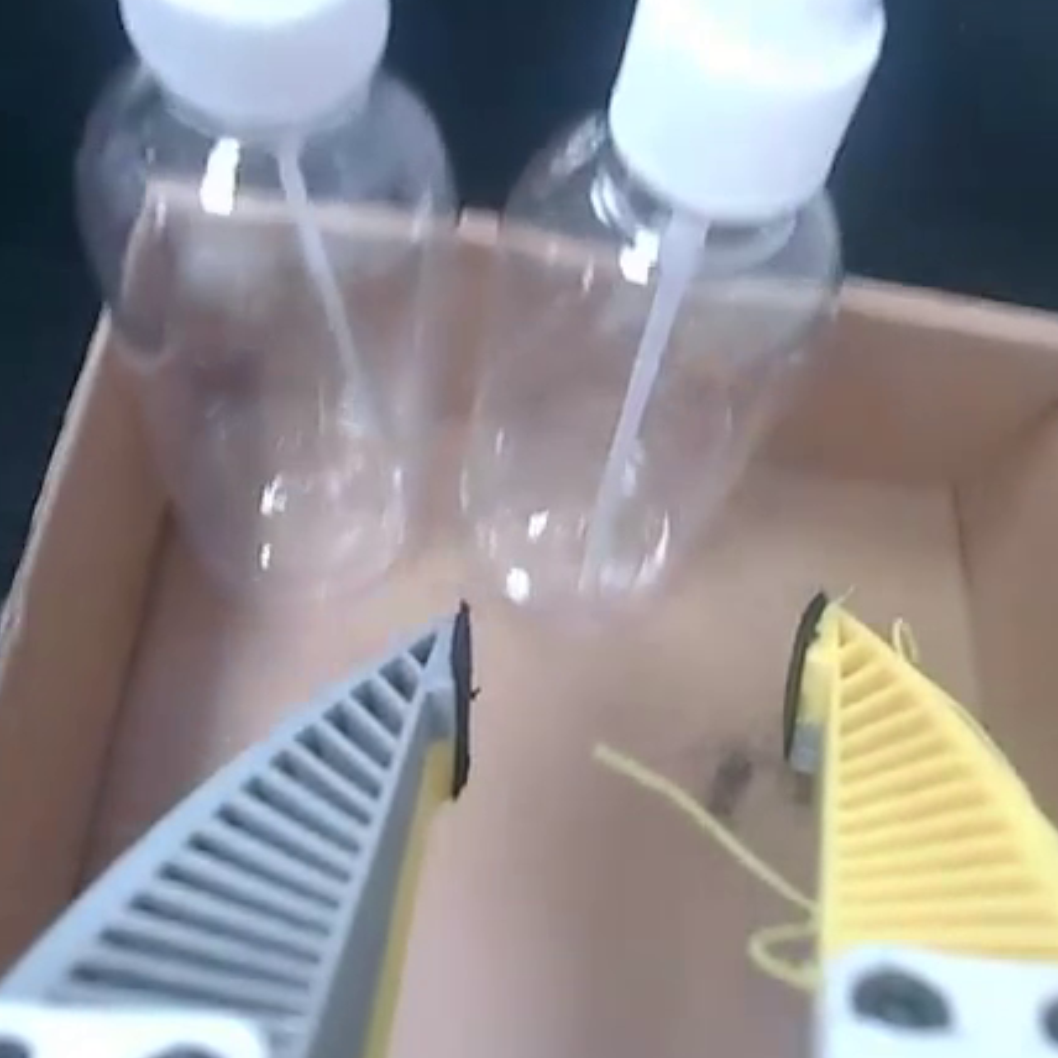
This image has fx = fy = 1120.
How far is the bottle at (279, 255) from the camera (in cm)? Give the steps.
Real size ≈ 3.8 cm
Opposite edges: (92, 255), (443, 255)
Size in pixels = 443 − 92 = 351 px
Depth = focal length × real size ÷ size in pixels = 1120 × 3.8 ÷ 351 = 12.1 cm
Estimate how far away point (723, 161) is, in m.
0.102
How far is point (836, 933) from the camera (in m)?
0.089
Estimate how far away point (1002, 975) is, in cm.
7.8
